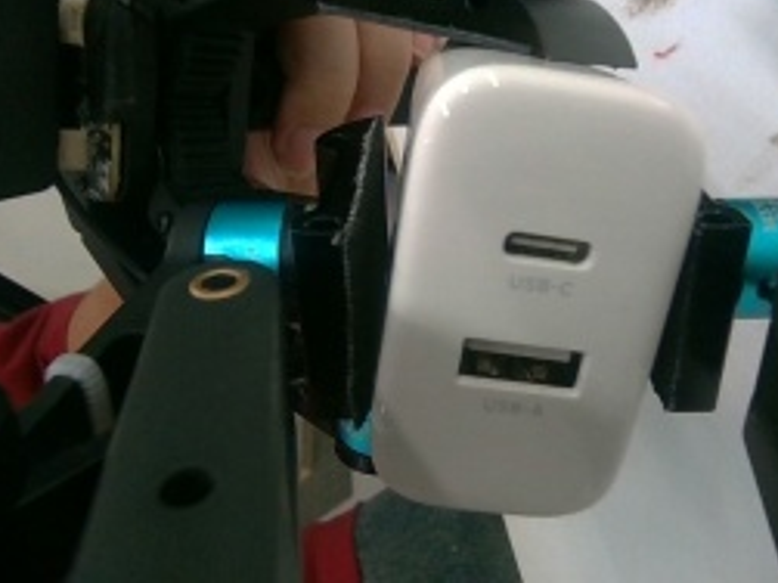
1. Range to the white charger at (556, 159)? No need to be exact.
77 millimeters
2. Any idea how wide the white charger at (556, 159) is? No need to be exact.
33 millimeters
3. Let me know the length of the white charger at (556, 159). No need to be exact.
57 millimeters
